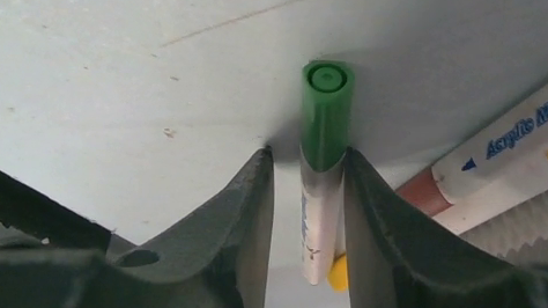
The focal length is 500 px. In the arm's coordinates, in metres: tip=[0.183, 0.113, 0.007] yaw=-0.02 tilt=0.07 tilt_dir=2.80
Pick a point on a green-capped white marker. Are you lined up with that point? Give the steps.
Green-capped white marker: at (324, 130)
Going straight down, the gripper lands at: (307, 157)
Gap right in the image ≈ 0.005 m
Gap up in the image ≈ 0.024 m
Image right, in the arm's axes = (cos(yaw), sin(yaw)) = (cos(-0.02), sin(-0.02)) = (1.000, -0.020)
Image up, in the arm's axes = (-sin(yaw), cos(yaw)) = (0.020, 1.000)
Move = gap right × image right + gap up × image up = 0.005 × (1.000, -0.020) + 0.024 × (0.020, 1.000) = (0.005, 0.024) m
New position = tip + move = (0.183, 0.113) + (0.005, 0.024) = (0.188, 0.137) m
Distance to move = √(0.005² + 0.024²) = 0.025 m
Lined up (within 0.02 m)? 0.025 ≥ 0.02, so no
